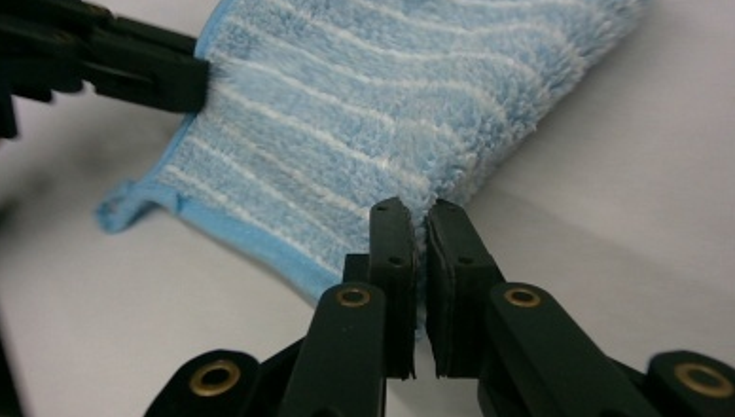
What is the depth value of the cloth near (385, 82)? Answer in a sentence. The distance between the lens and the cloth near (385, 82) is 13.7cm.
From this vantage point, how far off is the spot at pixel (656, 21)? Answer in a sentence. The spot at pixel (656, 21) lies at roughly 13.2cm from the camera.
Estimate depth: the spot at pixel (429, 35). Answer in a sentence. The camera sees the spot at pixel (429, 35) at a depth of 13.9cm.
Straight-line distance, the cloth near (385, 82) to the spot at pixel (88, 334)? Answer in a sentence. The segment joining the cloth near (385, 82) and the spot at pixel (88, 334) has a length of 14.7cm.
How far off is the spot at pixel (718, 135) from the spot at pixel (112, 273)? Answer in a sentence. The actual distance between the spot at pixel (112, 273) and the spot at pixel (718, 135) is close to 21.6cm.
how far away is the spot at pixel (639, 52) from the camera in this shot
Answer in a sentence. The spot at pixel (639, 52) sits 13.0cm from the camera.
